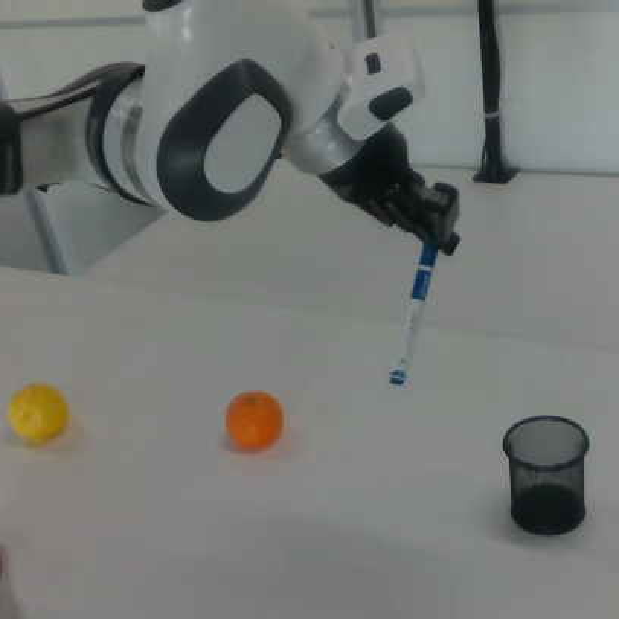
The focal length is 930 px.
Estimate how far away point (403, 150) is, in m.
0.76
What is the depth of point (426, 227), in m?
0.83
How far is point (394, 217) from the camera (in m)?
0.84
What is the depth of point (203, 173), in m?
0.62
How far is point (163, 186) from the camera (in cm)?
62.9
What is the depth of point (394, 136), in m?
0.75
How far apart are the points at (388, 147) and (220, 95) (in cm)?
17.3
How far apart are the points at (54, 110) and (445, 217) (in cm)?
31.9
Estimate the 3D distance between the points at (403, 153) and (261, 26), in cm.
17.8
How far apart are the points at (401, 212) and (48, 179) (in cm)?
29.1
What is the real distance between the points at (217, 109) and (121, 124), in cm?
7.9
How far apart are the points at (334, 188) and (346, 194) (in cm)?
1.1
